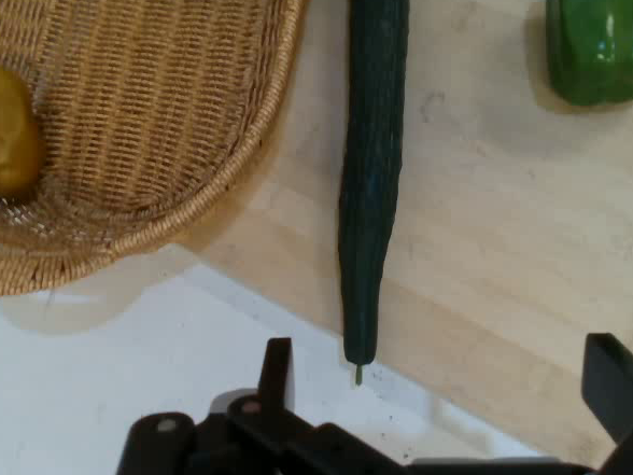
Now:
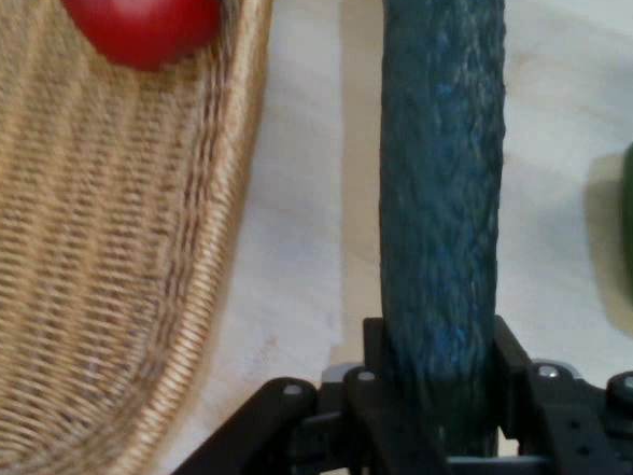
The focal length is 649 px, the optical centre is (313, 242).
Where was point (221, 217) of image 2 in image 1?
[293, 19]
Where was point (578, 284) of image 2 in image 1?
[517, 82]
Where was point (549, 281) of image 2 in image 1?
[499, 81]
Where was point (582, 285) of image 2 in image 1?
[520, 83]
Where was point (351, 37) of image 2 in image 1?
out of view
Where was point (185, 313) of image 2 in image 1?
[271, 79]
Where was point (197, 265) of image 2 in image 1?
[278, 48]
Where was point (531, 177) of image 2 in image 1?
[490, 17]
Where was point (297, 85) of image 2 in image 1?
out of view
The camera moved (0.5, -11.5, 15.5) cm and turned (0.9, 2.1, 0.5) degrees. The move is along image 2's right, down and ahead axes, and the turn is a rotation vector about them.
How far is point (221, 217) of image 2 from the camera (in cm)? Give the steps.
Match in image 1: (293, 19)
Lens distortion: small
Corrected for the turn = (293, 19) rotated by (-0.9, -2.1, -0.5) degrees = (267, 30)
Disparity in y = 30 - 217 = -187 px
Pixels from centre = 30 - 242 = -212 px
Depth = (focal length * move down - pixels from centre * move ahead) / disparity = (649 * (-11.5) - (-212) * 15.5) / (-187) = (-7463.5 - (-3286)) / (-187) = -4177.5 / (-187) = 22.3 cm
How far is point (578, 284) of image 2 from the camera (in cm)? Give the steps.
Match in image 1: (517, 82)
Lens distortion: small
Corrected for the turn = (517, 82) rotated by (-0.9, -2.1, -0.5) degrees = (489, 93)
Disparity in y = 93 - 284 = -191 px
Pixels from centre = 93 - 242 = -149 px
Depth = (focal length * move down - pixels from centre * move ahead) / disparity = (649 * (-11.5) - (-149) * 15.5) / (-191) = (-7463.5 - (-2309.5)) / (-191) = -5154 / (-191) = 27.0 cm
